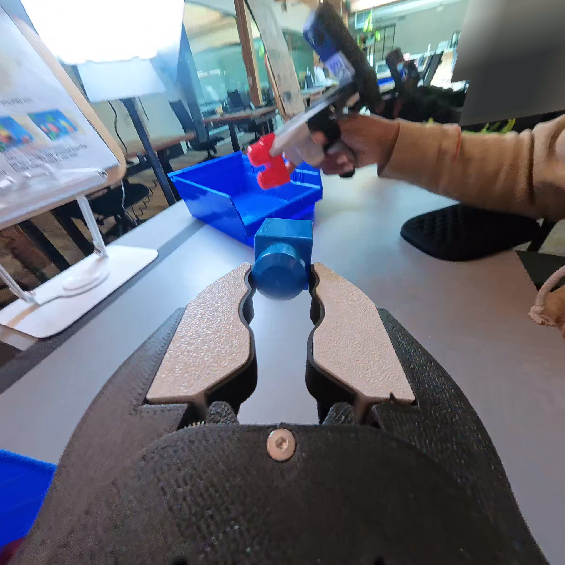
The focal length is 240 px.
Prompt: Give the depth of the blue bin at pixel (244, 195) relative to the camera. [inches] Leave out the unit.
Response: 26.2

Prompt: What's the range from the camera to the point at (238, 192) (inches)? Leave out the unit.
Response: 27.0

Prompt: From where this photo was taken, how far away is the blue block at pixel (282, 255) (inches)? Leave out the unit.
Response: 4.4

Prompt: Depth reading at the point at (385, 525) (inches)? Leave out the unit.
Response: 1.6

